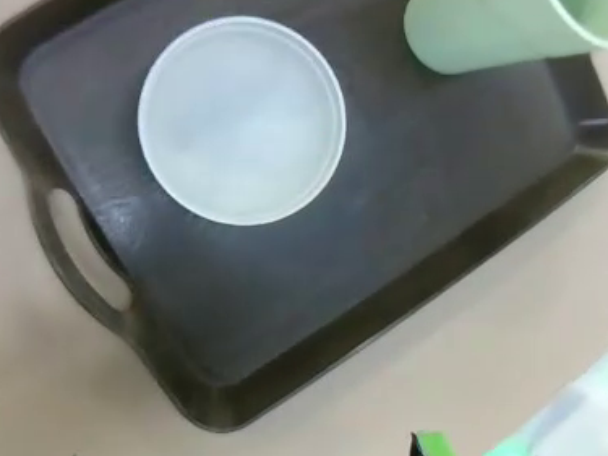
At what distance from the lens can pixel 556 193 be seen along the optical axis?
0.42m

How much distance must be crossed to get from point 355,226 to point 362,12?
146 millimetres

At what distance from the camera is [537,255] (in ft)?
1.45

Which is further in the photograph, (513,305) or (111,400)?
(513,305)

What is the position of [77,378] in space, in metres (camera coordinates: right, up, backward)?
(-0.145, -0.095, -0.349)

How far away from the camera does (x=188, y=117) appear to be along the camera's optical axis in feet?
1.14

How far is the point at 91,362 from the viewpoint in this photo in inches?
13.82

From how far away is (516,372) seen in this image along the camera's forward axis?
44.4cm

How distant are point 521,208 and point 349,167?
137 millimetres

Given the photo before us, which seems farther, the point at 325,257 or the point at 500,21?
the point at 325,257

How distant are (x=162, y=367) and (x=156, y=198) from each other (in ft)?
0.34

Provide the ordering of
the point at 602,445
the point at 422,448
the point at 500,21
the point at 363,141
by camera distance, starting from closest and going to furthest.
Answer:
the point at 422,448, the point at 500,21, the point at 363,141, the point at 602,445

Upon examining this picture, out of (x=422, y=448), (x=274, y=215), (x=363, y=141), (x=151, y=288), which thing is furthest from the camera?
(x=363, y=141)

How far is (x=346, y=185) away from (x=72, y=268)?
18.1cm

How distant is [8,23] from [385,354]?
32.9cm

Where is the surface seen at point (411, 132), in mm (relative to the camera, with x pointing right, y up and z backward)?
(73, 66, -396)

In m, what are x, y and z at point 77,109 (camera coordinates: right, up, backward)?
(-0.137, 0.073, -0.335)

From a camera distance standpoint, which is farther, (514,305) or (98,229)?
(514,305)

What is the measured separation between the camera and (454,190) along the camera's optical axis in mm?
410

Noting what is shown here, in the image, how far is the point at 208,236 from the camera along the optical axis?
362 millimetres

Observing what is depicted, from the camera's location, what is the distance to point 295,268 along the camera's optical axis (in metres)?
0.38

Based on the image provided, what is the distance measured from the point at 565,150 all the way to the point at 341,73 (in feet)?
0.64

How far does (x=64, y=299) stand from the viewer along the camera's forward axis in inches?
13.52
